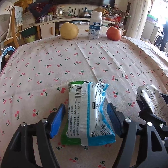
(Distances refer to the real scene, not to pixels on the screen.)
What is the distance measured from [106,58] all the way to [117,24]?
1.59 metres

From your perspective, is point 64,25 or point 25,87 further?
point 64,25

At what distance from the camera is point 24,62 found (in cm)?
19.6

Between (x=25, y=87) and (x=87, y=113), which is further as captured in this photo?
(x=25, y=87)

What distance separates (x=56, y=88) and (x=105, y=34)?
0.41 meters

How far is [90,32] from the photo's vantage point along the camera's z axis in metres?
0.29

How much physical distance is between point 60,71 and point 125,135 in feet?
0.57

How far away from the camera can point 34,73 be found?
170 mm

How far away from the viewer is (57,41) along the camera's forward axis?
0.949 feet

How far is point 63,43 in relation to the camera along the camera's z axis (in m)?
0.27

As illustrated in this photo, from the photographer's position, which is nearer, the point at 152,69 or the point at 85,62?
the point at 85,62

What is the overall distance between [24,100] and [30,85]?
36 mm

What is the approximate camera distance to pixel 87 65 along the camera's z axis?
196 millimetres

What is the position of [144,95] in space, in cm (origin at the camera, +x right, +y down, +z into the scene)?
(9.3, 1.8, 9.6)

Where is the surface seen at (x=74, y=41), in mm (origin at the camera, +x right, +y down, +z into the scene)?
(-37, -173, 287)

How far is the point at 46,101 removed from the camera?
129 mm

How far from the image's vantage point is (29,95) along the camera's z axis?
0.13 meters
